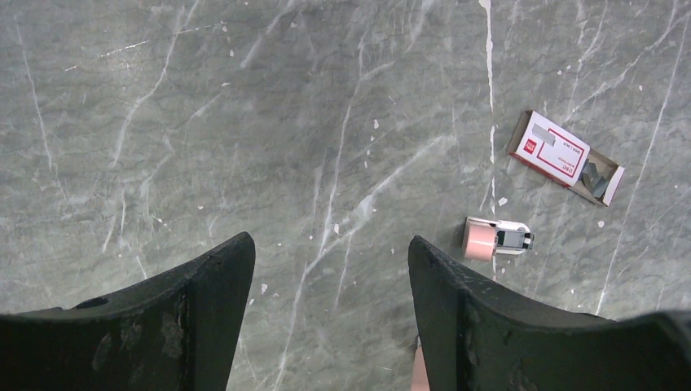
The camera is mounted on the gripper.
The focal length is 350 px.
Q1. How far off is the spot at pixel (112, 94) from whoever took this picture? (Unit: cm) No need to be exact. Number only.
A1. 22

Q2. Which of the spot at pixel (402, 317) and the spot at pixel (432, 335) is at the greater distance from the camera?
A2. spot at pixel (402, 317)

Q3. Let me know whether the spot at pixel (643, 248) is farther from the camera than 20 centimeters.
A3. yes

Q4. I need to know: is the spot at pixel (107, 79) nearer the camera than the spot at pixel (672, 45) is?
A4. yes

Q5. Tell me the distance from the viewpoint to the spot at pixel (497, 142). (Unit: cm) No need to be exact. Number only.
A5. 29

